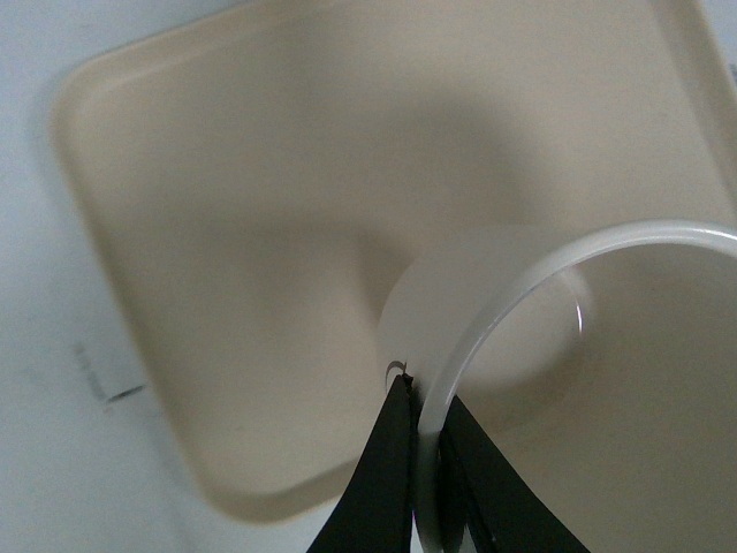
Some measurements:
need distance the plate @ x=230, y=230 to the mug @ x=542, y=345
Use cm.
~14.0 cm
Report the depth value at the plate @ x=230, y=230. Use cm.
~20.6 cm
Relative to the camera, is the spot at pixel x=568, y=380 farther off than the spot at pixel x=106, y=104?
No
Which of these is closer to the viewer: the spot at pixel x=184, y=216 or the mug @ x=542, y=345?
The mug @ x=542, y=345
